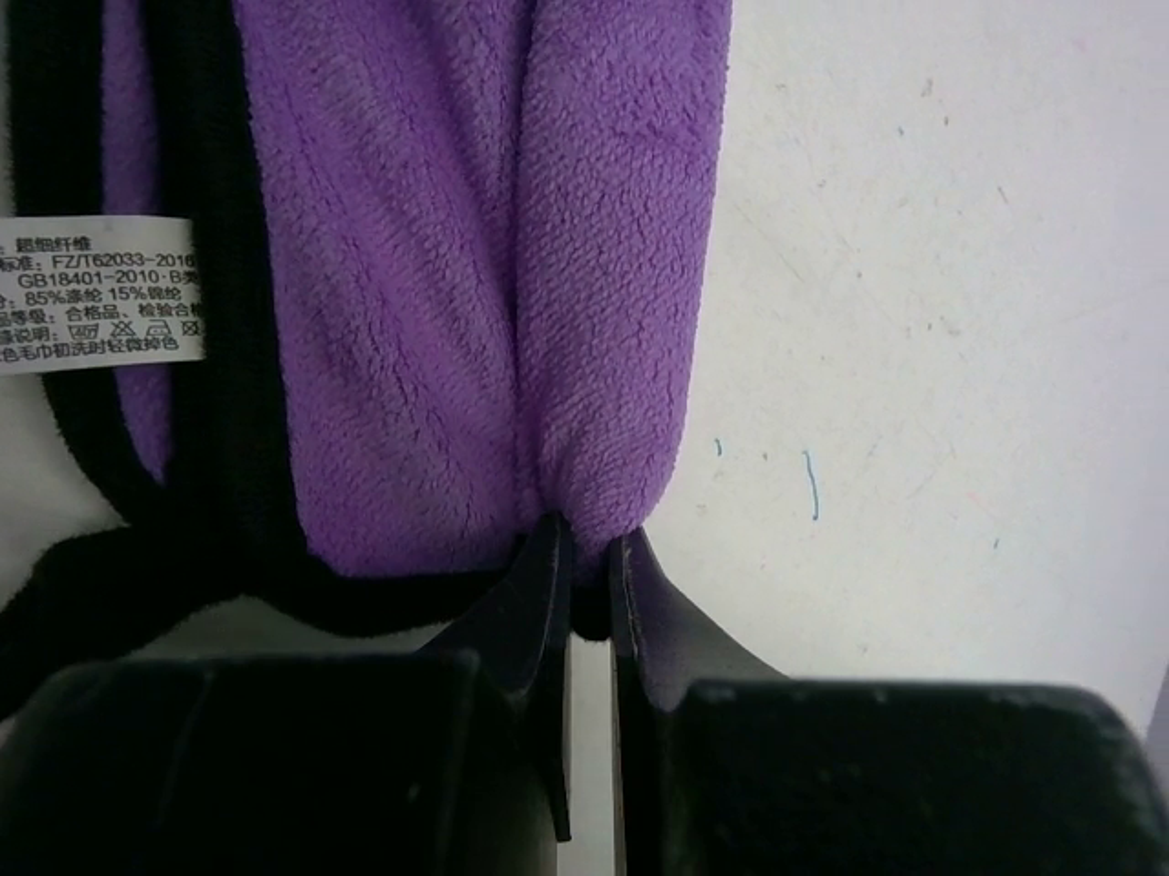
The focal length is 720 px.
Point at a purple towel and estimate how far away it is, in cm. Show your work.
Location: (488, 168)
Edge pixels: (274, 288), (698, 288)
Size in pixels = 698 - 274 = 424 px
True size ≈ 7.1 cm
Depth = focal length * true size / size in pixels = 720 * 7.1 / 424 = 12.1 cm
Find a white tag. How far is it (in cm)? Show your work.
Location: (99, 291)
Edge pixels: (99, 218), (102, 366)
Size in pixels = sqrt((102 - 99)^2 + (366 - 218)^2) = 148 px
True size ≈ 2.0 cm
Depth = focal length * true size / size in pixels = 720 * 2.0 / 148 = 9.7 cm
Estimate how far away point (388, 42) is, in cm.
11.5
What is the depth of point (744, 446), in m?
0.202
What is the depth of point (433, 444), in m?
0.131
